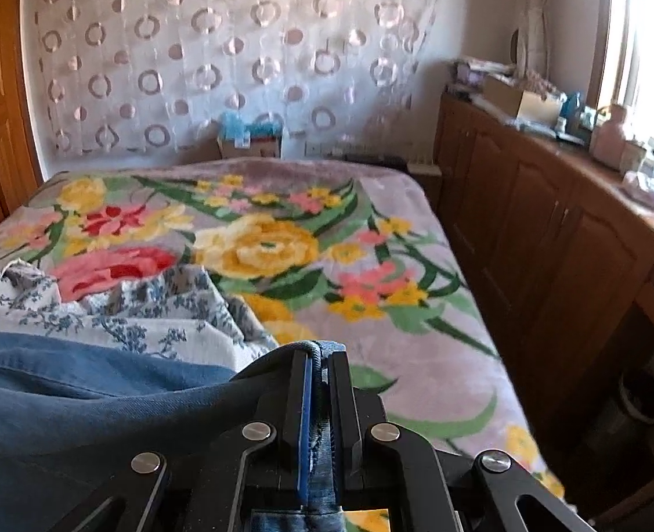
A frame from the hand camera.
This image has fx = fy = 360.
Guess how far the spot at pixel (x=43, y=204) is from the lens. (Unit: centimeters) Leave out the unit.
97.8
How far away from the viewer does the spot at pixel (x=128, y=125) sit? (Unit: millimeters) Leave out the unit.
1844
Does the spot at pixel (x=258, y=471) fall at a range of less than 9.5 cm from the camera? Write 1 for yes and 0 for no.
1
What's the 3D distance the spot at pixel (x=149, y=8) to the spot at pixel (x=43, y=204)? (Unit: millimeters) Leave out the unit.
1312
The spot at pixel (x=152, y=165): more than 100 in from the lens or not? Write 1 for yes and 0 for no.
0
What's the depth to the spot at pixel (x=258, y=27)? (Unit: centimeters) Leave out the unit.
167.8
